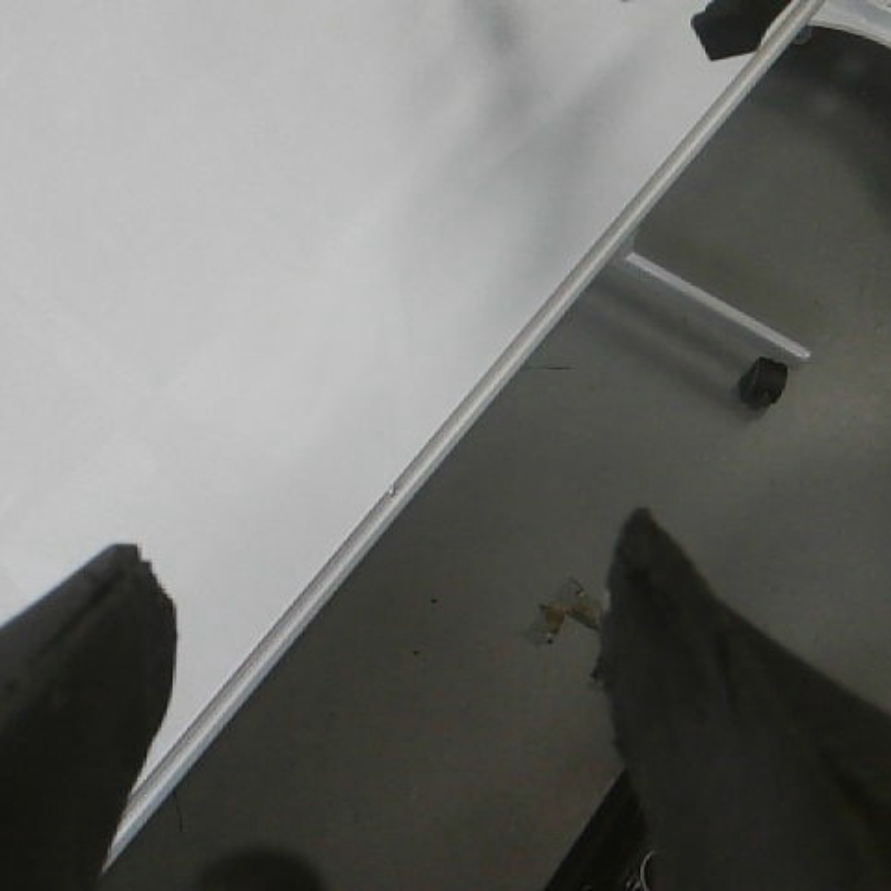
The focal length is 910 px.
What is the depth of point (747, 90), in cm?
61.9
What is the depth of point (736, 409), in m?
1.278
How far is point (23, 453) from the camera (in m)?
0.363
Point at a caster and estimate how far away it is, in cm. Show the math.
Position in the image: (760, 385)
Edge pixels: (750, 408), (773, 361)
Span in the image = √((773 - 750)² + (408 - 361)²) = 52 px
Physical span ≈ 7.2 cm
Distance = focal length · physical span / span in the image = 910 · 7.2 / 52 = 126.0 cm
